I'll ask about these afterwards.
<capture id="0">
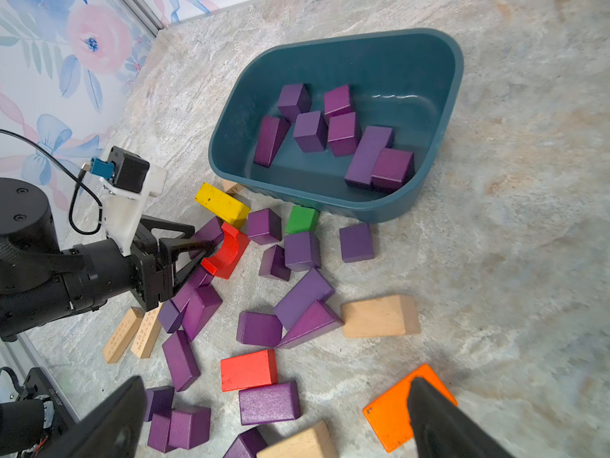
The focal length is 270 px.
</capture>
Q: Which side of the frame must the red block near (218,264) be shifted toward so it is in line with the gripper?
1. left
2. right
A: 2
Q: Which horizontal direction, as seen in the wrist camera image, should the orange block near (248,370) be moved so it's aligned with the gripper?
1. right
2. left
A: 1
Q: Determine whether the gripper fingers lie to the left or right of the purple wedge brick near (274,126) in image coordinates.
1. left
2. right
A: 2
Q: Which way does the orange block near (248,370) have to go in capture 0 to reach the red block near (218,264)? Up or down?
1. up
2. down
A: 1
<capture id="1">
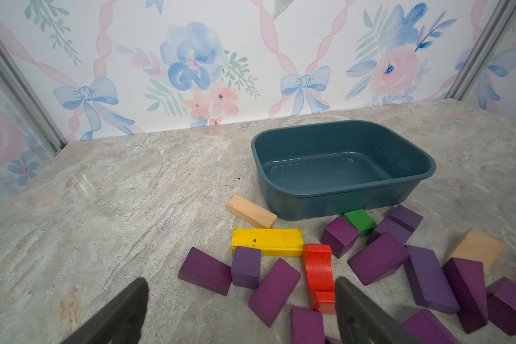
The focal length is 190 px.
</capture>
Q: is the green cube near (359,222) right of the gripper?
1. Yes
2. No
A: 1
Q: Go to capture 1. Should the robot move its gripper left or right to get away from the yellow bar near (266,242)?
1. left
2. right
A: 1
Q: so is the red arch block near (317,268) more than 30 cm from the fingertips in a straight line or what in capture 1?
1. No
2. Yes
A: 1
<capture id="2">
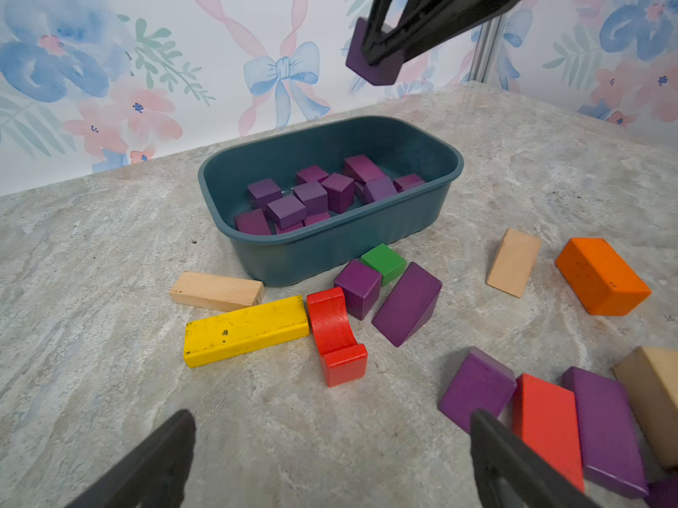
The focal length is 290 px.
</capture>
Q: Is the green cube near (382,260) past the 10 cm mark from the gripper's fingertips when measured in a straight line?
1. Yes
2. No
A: 1
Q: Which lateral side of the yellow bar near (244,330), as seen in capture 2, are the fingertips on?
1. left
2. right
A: 2
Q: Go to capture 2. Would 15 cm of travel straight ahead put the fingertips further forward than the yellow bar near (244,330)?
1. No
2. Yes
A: 2
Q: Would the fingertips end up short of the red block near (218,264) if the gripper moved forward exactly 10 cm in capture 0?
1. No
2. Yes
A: 2
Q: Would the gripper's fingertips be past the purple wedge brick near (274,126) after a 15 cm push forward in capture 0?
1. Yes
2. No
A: 2
